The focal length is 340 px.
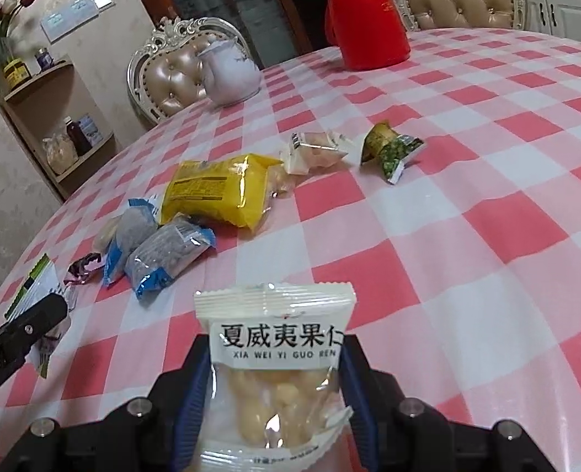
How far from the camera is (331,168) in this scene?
1.088 ft

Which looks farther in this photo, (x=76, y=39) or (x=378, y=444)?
(x=76, y=39)

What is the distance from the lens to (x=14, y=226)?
33.31 inches

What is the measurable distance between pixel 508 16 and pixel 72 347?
1.439m

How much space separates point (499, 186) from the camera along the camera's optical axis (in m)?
0.222

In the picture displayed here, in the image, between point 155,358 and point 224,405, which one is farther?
point 155,358

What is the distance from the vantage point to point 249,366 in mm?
105

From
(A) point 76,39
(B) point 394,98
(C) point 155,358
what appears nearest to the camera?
(C) point 155,358

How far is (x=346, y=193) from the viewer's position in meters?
0.287

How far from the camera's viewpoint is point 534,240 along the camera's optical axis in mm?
174

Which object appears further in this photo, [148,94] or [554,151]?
[148,94]

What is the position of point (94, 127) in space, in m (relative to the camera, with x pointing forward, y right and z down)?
(1.163, -0.786, -0.458)

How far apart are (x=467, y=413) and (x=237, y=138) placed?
0.484m

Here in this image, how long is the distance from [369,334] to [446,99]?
13.57 inches

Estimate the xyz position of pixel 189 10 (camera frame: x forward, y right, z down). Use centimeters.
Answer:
(153.8, -54.5, -128.4)

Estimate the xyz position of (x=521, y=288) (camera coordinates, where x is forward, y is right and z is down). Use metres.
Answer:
(0.155, 0.128, 0.026)

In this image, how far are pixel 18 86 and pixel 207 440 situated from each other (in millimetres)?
1318

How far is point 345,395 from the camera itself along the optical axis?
95mm

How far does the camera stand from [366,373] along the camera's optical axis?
9.3 centimetres

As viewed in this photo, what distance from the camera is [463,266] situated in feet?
0.601

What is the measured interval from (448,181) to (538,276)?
116 millimetres

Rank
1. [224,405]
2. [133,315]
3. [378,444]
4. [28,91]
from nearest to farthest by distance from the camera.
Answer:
1. [378,444]
2. [224,405]
3. [133,315]
4. [28,91]

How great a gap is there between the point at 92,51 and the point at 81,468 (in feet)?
5.258
